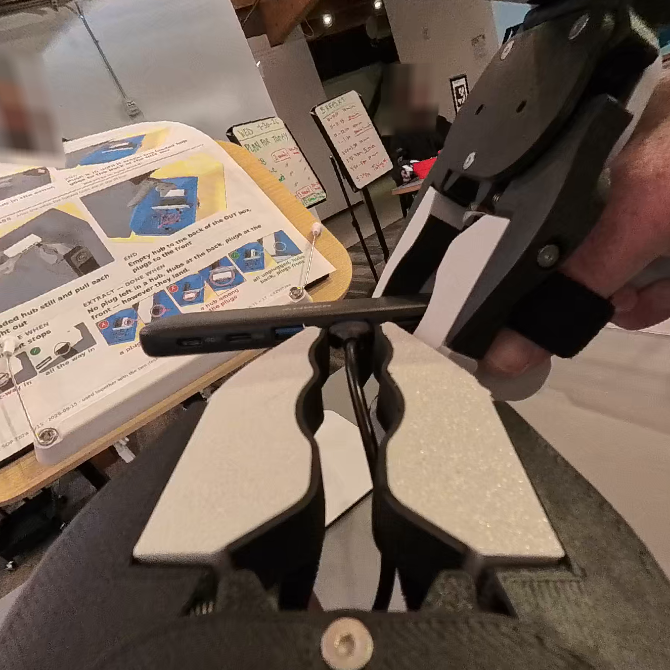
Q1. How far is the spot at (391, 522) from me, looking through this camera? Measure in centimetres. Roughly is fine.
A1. The spot at (391, 522) sits about 7 centimetres away.

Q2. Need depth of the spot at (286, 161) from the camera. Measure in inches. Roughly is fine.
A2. That's 58 inches.

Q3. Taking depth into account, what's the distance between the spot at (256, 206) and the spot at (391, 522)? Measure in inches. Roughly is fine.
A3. approx 14 inches

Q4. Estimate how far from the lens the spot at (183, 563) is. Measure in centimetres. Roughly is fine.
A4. I'd say 6 centimetres.

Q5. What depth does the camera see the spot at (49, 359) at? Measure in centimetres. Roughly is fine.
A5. Estimated at 30 centimetres.

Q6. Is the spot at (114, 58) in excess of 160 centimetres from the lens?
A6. Yes.

